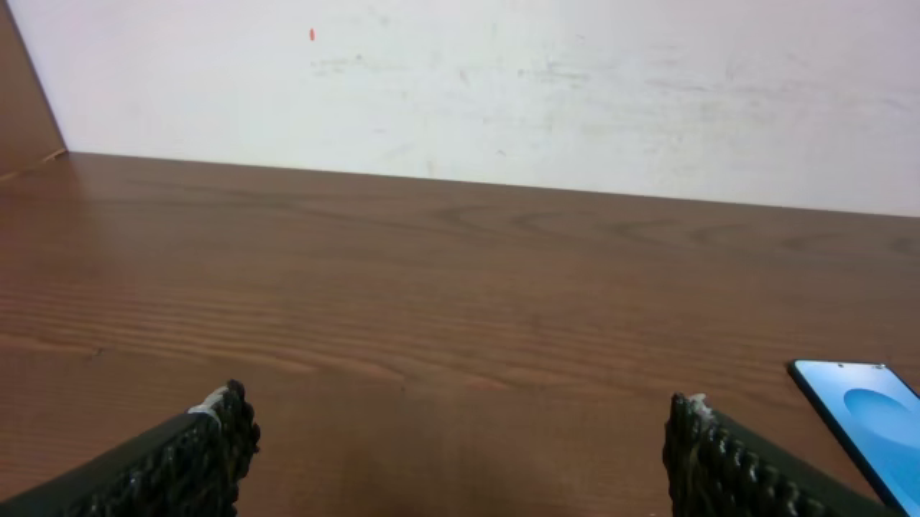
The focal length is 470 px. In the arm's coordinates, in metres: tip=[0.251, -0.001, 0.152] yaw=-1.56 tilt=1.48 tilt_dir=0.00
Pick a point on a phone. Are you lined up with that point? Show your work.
Phone: at (867, 402)
Going straight down, the gripper lands: below the image
Offset right in the image ≈ 0.286 m
Offset up in the image ≈ 0.156 m
Image right, in the arm's axes = (cos(yaw), sin(yaw)) = (cos(-1.56), sin(-1.56)) = (0.011, -1.000)
Image up, in the arm's axes = (-sin(yaw), cos(yaw)) = (1.000, 0.011)
Move = offset right * image right + offset up * image up = 0.286 * (0.011, -1.000) + 0.156 * (1.000, 0.011) = (0.159, -0.284) m
New position = tip + move = (0.251, -0.001) + (0.159, -0.284) = (0.410, -0.285) m
Length of the move = sqrt(0.159^2 + (-0.284)^2) = 0.325 m
Lined up (within 0.02 m)? 0.325 >= 0.02, so no
